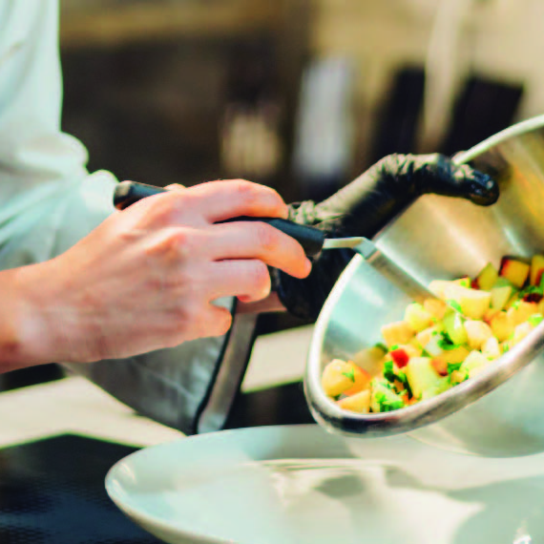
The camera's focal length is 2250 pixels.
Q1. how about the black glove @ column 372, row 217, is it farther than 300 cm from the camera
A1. no

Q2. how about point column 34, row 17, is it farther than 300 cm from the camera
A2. no

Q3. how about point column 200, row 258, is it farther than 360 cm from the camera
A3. no

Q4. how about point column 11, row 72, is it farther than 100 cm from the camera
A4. yes

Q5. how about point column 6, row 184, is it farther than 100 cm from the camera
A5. yes

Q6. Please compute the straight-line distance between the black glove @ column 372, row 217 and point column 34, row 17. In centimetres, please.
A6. around 37.7 cm

